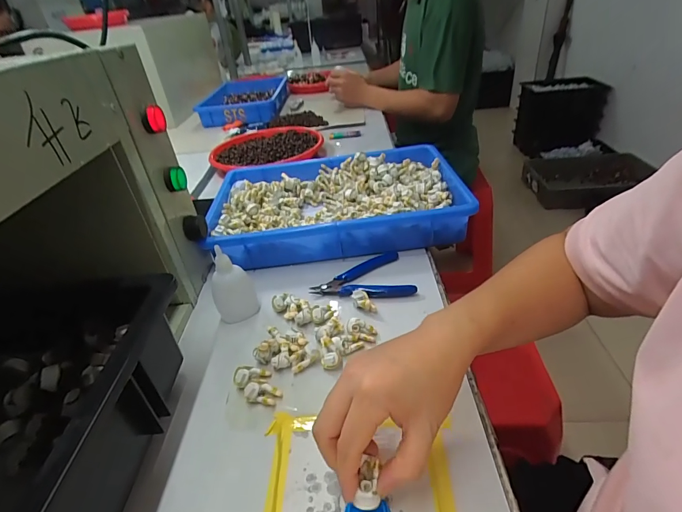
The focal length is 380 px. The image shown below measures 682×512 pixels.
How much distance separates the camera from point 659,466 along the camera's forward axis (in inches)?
7.84

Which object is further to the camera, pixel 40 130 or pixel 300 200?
pixel 300 200

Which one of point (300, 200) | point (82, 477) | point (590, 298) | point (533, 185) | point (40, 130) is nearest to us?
point (40, 130)

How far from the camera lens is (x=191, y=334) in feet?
1.387

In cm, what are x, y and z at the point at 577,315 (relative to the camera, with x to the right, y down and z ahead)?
(22.0, 5.5, 35.1)

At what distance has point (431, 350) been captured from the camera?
25.3 centimetres

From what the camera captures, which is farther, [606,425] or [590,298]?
[606,425]

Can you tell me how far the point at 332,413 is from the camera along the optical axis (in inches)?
9.87

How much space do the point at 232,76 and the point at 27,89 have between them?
5.844 feet

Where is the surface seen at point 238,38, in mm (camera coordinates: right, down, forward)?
(-460, -979, 1702)

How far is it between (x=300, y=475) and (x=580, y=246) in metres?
0.297

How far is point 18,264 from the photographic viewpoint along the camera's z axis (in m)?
0.344

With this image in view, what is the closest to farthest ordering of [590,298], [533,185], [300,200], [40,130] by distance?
[40,130] < [590,298] < [300,200] < [533,185]

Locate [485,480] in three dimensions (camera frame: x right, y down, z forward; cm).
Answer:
(10.5, 16.3, 27.5)

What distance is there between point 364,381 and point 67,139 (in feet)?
0.910

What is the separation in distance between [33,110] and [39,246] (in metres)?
0.148

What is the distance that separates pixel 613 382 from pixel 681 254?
108.3cm

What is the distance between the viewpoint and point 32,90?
25.2 cm

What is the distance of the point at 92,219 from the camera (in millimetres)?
363

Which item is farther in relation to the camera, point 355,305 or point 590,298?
point 355,305

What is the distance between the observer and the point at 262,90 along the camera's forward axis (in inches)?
54.72

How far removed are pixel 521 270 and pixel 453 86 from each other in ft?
2.573

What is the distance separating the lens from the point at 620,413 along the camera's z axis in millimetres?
1075
